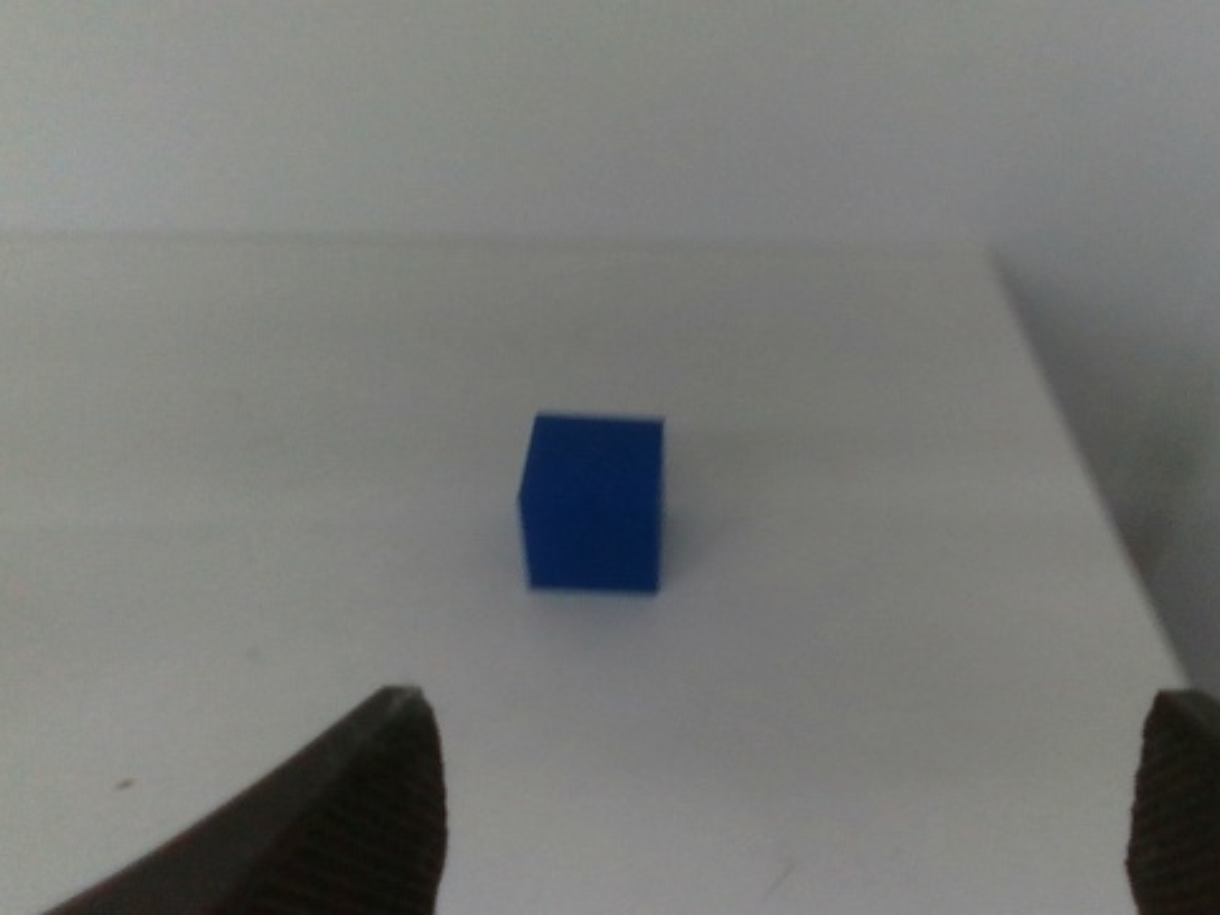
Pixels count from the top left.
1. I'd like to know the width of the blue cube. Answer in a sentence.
The span of the blue cube from edge to edge is 51 millimetres.
